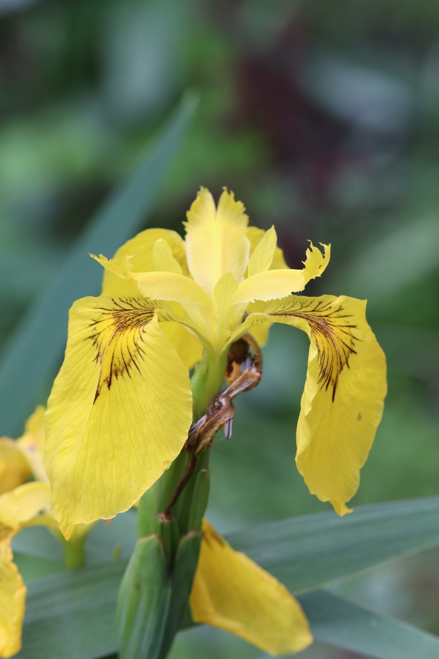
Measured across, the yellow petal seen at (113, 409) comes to 3.3 cm.
